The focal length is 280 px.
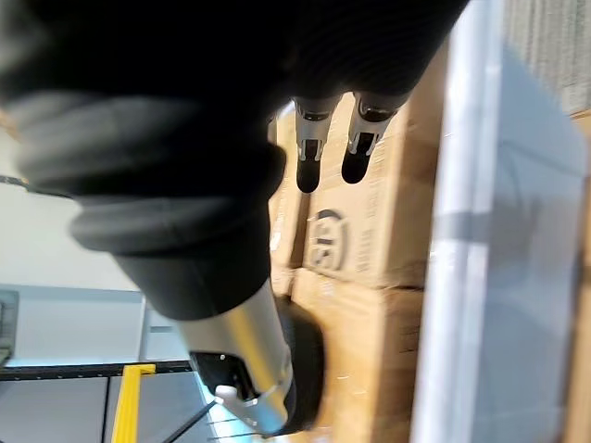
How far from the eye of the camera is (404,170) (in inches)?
8.96

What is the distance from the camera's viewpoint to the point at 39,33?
0.125 feet

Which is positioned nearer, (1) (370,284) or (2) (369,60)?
(2) (369,60)

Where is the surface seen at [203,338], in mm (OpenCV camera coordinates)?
(-27, 34, 80)

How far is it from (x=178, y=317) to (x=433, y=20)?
94mm

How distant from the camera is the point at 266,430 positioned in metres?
0.108

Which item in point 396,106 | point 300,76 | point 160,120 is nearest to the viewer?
point 160,120

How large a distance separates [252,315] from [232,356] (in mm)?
15

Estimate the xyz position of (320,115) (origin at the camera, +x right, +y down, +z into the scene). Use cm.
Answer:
(1.1, -4.6, 12.4)

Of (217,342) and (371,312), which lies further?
(371,312)

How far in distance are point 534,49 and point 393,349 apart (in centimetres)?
71.9

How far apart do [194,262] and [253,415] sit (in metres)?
0.071

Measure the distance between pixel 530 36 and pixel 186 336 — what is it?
0.852 meters

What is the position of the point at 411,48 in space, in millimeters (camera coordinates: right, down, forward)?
(27, -39, 67)

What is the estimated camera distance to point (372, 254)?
22.7 centimetres

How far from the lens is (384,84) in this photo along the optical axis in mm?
79

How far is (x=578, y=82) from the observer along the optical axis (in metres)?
0.517

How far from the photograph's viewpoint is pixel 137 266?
64mm

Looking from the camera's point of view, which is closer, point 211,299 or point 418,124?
point 211,299

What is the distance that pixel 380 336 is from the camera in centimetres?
21.5

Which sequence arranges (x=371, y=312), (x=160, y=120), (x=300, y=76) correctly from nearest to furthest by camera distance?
1. (x=160, y=120)
2. (x=300, y=76)
3. (x=371, y=312)

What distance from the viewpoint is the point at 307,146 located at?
0.143m
